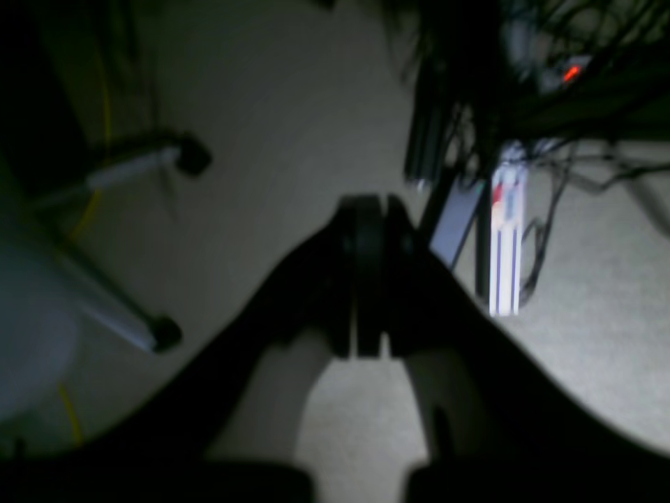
What's the camera's distance to the spot at pixel (155, 191)?
1. 106.5cm 2. 26.2cm 3. 41.9cm 4. 66.8cm
3
how far away is the spot at pixel (232, 144) from the camera in this shot
1. 64.8cm 2. 39.5cm 3. 106.2cm 4. 24.1cm
2
Could you tell me how far apart the spot at pixel (232, 144) and the spot at pixel (251, 130) really are?
1. 1.5cm 2. 2.5cm
2
is the spot at pixel (262, 121) closer than 90cm to the camera
1. No 2. Yes
2
From this vantage point, how far off is the spot at pixel (177, 118)?
1. 39.5cm 2. 21.0cm 3. 74.3cm
1
